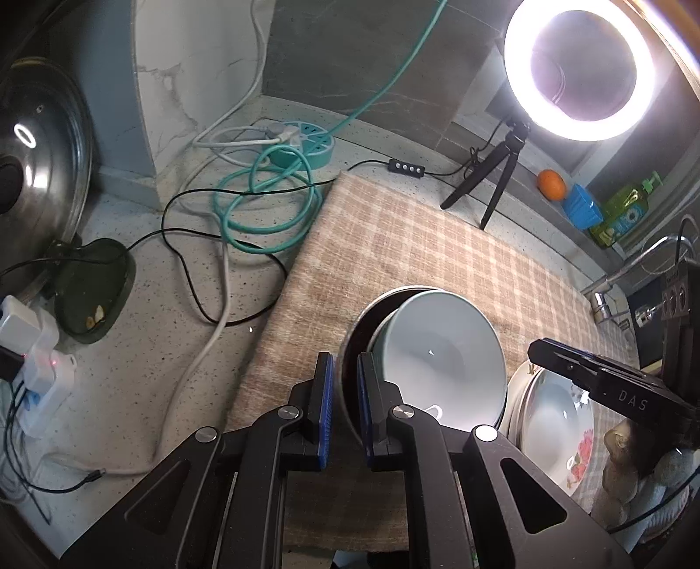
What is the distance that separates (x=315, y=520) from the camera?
16.4 centimetres

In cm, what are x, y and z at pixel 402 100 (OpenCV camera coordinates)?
(10.0, -32.9, 37.6)

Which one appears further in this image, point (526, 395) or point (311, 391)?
point (526, 395)

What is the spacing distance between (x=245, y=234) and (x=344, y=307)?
0.507 ft

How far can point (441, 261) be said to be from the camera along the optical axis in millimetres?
324

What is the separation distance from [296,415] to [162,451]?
21.4cm

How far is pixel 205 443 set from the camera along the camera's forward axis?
6.1cm

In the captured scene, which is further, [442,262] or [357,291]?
[442,262]

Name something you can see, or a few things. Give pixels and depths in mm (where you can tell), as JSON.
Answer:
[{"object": "round power strip", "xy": [306, 143], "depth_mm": 379}, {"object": "ring light", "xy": [573, 70]}, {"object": "steel bowl", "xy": [372, 307]}, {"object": "pale blue-white bowl", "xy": [438, 359], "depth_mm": 165}]

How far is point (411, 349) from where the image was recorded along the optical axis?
0.16 metres

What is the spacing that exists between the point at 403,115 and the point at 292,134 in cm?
21.3

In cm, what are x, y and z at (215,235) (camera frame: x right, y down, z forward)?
(-15.4, -6.5, 29.0)

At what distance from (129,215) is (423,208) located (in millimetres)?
423

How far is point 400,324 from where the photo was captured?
0.517 feet

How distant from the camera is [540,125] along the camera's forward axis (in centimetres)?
25.4

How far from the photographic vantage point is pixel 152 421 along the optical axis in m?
0.18

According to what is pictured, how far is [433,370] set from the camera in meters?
0.16

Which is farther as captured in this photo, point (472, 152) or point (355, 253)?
point (472, 152)
